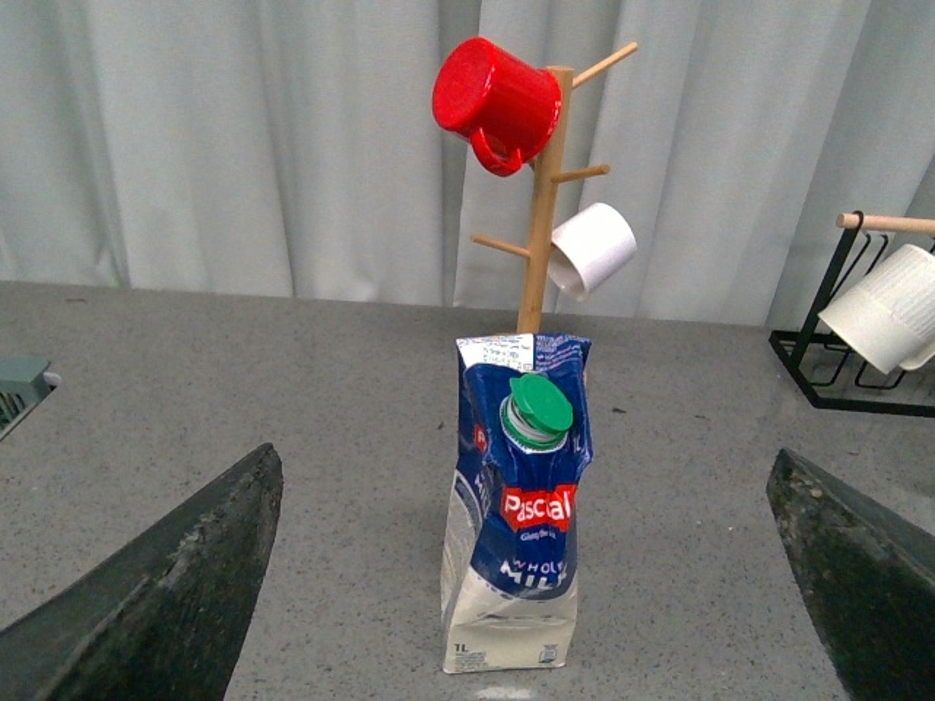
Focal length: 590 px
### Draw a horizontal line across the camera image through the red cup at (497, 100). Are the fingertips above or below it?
Below

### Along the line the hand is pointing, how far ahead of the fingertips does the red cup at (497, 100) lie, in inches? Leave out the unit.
14.1

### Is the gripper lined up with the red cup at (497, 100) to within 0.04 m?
Yes

